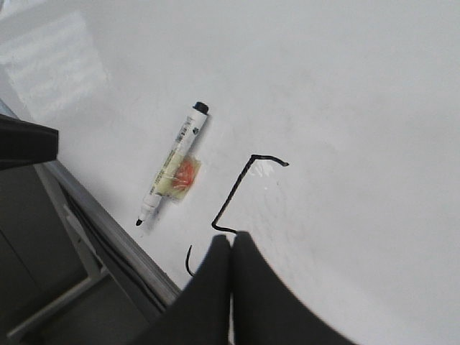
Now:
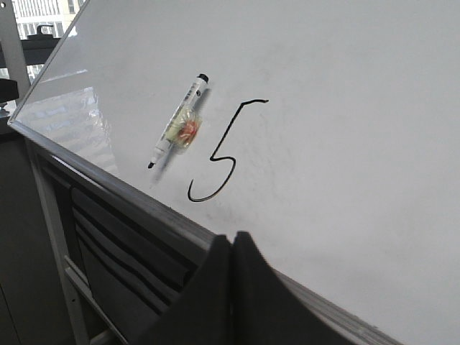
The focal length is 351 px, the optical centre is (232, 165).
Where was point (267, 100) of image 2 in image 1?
[286, 164]
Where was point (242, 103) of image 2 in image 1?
[253, 156]
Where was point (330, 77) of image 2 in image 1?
[380, 159]
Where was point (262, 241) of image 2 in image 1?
out of view
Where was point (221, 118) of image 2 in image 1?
[226, 168]
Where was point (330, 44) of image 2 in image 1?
[384, 102]
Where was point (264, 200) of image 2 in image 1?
hidden
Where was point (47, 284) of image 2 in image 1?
[51, 229]
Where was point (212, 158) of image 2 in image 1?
[214, 224]
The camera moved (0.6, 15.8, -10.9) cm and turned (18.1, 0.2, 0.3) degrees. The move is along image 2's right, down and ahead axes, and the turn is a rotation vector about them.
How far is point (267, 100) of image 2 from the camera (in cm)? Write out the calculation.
In image 1: (286, 164)
Lens distortion: small
With the camera's turn undone = (286, 164) rotated by (-18.1, -0.2, -0.3) degrees = (288, 278)
Parallax in y = 278 - 100 = 178 px
Pixels from centre = 278 - 165 = 113 px
Depth = (focal length · move down - pixels from centre · move ahead) / parallax = (351 · 15.8 - 113 · (-10.9)) / 178 = (5545.8 - (-1231.7)) / 178 = 6777.5 / 178 = 38.1 cm
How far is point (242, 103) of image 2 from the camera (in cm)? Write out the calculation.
In image 1: (253, 156)
Lens distortion: small
With the camera's turn undone = (253, 156) rotated by (-18.1, -0.2, -0.3) degrees = (253, 270)
Parallax in y = 270 - 103 = 167 px
Pixels from centre = 270 - 165 = 105 px
Depth = (focal length · move down - pixels from centre · move ahead) / parallax = (351 · 15.8 - 105 · (-10.9)) / 167 = (5545.8 - (-1144.5)) / 167 = 6690.3 / 167 = 40.1 cm
